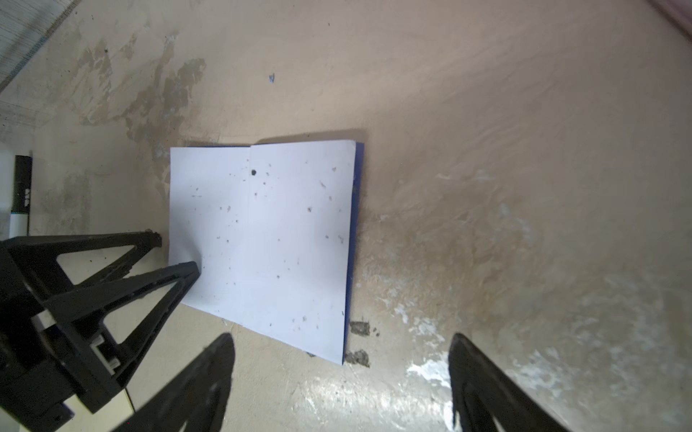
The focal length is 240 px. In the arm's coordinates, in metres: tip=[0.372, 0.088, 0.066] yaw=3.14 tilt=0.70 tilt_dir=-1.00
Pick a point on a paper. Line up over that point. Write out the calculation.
Paper: at (263, 228)
Going straight down, the gripper lands at: (380, 316)
Error right in the image ≈ -0.088 m
Error up in the image ≈ 0.049 m
Image right, in the arm's axes = (cos(yaw), sin(yaw)) = (cos(3.14), sin(3.14)) = (-1.000, 0.002)
Image up, in the arm's axes = (-sin(yaw), cos(yaw)) = (-0.002, -1.000)
Move = error right × image right + error up × image up = -0.088 × (-1.000, 0.002) + 0.049 × (-0.002, -1.000) = (0.088, -0.049) m
Goal = tip + move = (0.372, 0.088) + (0.088, -0.049) = (0.460, 0.039) m
Distance to move = √(0.088² + (-0.049)²) = 0.101 m
Lined up already (within 0.02 m)? 0.101 ≥ 0.02, so no
